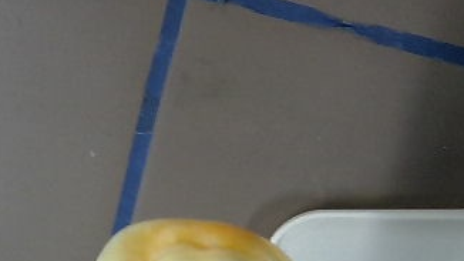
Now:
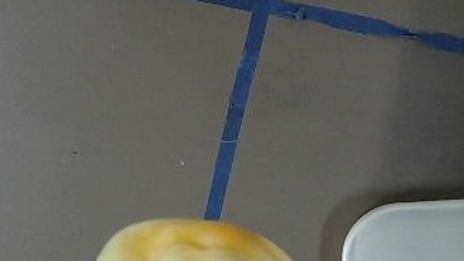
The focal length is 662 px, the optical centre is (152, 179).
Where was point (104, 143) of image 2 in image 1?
[7, 127]
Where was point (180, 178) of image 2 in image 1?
[89, 170]
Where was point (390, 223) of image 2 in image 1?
[320, 230]
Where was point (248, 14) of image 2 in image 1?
out of view
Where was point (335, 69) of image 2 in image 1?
[260, 59]
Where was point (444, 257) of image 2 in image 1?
out of view
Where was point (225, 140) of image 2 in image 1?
[139, 131]
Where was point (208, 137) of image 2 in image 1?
[120, 127]
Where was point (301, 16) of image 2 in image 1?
out of view
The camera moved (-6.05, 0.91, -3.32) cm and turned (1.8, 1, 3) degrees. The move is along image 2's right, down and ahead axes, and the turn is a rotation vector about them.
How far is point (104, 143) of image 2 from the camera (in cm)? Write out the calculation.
In image 1: (7, 127)
Lens distortion: small
Corrected for the turn = (7, 127) rotated by (-1.8, -1, -3) degrees = (-7, 156)
Shift in x = -7 - 104 = -111 px
Pixels from centre = -7 - 152 = -159 px
Depth = (focal length · move right - pixels from centre · move ahead) / shift = (662 · (-6.05) - (-159) · (-3.32)) / (-111) = (-4005.1 - 527.88) / (-111) = -4532.98 / (-111) = 40.8 cm
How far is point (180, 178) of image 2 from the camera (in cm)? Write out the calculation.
In image 1: (89, 170)
Lens distortion: small
Corrected for the turn = (89, 170) rotated by (-1.8, -1, -3) degrees = (77, 194)
Shift in x = 77 - 180 = -103 px
Pixels from centre = 77 - 152 = -75 px
Depth = (focal length · move right - pixels from centre · move ahead) / shift = (662 · (-6.05) - (-75) · (-3.32)) / (-103) = (-4005.1 - 249) / (-103) = -4254.1 / (-103) = 41.3 cm
